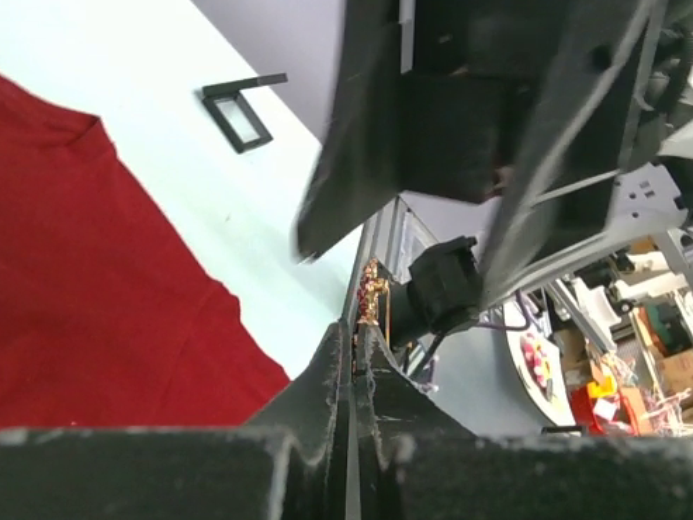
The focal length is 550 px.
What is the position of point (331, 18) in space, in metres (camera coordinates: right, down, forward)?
(-0.020, -0.318, 0.730)

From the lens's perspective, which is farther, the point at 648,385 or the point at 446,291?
the point at 648,385

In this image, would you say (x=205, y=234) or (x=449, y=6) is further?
(x=205, y=234)

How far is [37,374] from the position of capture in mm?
321

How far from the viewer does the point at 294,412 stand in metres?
0.09

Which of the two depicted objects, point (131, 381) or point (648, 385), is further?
point (648, 385)

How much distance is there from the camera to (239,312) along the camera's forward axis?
0.47 metres

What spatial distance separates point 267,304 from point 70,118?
0.735 feet

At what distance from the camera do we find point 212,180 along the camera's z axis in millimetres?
546

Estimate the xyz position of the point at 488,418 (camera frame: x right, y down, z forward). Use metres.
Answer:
(0.201, 0.223, 0.765)

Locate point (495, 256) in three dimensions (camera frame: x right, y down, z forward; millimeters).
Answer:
(43, -1, 158)

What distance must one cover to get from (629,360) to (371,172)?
15.217 ft

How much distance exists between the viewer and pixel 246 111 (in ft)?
2.14

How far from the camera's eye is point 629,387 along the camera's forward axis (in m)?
3.94

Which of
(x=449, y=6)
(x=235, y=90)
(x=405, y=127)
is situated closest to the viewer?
(x=449, y=6)

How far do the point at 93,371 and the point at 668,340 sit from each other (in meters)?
4.68

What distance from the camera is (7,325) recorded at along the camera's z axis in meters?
0.32

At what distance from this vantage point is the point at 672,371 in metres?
4.03

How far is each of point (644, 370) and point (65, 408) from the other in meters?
4.59

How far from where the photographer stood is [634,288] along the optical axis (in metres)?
1.52

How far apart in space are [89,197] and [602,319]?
4.842 feet

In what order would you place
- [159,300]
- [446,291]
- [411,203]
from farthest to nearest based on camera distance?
[411,203] > [446,291] > [159,300]

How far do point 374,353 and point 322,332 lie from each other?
0.45 metres
